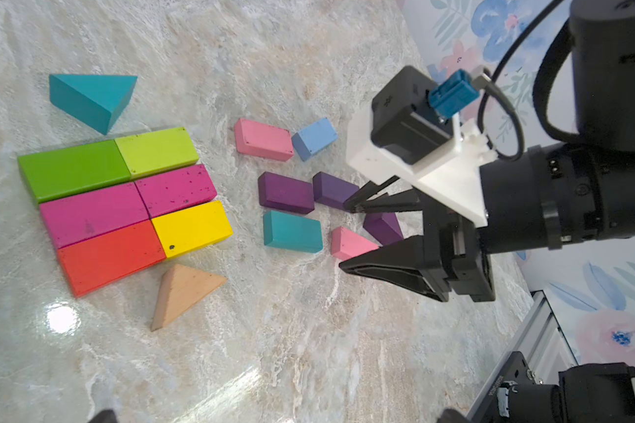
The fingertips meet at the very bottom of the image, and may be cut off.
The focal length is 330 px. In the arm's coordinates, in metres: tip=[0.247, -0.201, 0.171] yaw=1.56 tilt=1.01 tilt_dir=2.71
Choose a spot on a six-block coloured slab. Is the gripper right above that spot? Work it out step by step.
Six-block coloured slab: at (170, 191)
Spot straight below the gripper: (148, 403)
Gap right in the picture ≈ -0.010 m (as if seen from straight overhead; perspective puts the point's pixel right of the landing spot)
Gap up in the picture ≈ 0.139 m
Picture right, in the arm's axes = (cos(yaw), sin(yaw)) = (cos(1.56), sin(1.56)) = (0.011, 1.000)
Picture up, in the arm's axes = (-sin(yaw), cos(yaw)) = (-1.000, 0.011)
Move = gap right × picture right + gap up × picture up = -0.010 × (0.011, 1.000) + 0.139 × (-1.000, 0.011) = (-0.139, -0.008) m
Target = tip + move = (0.247, -0.201) + (-0.139, -0.008) = (0.108, -0.209) m
Distance to move = √((-0.139)² + (-0.008)²) = 0.139 m
Lined up (within 0.02 m)? 0.139 ≥ 0.02, so no
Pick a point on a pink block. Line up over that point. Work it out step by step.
Pink block: at (82, 215)
Spot straight below the gripper: (148, 403)
Gap right in the picture ≈ -0.062 m
Gap up in the picture ≈ 0.104 m
Picture right, in the arm's axes = (cos(yaw), sin(yaw)) = (cos(1.56), sin(1.56)) = (0.011, 1.000)
Picture up, in the arm's axes = (-sin(yaw), cos(yaw)) = (-1.000, 0.011)
Move = gap right × picture right + gap up × picture up = -0.062 × (0.011, 1.000) + 0.104 × (-1.000, 0.011) = (-0.105, -0.061) m
Target = tip + move = (0.247, -0.201) + (-0.105, -0.061) = (0.142, -0.262) m
Distance to move = √((-0.105)² + (-0.061)²) = 0.121 m
Lined up before the move (within 0.02 m)? 0.121 ≥ 0.02, so no
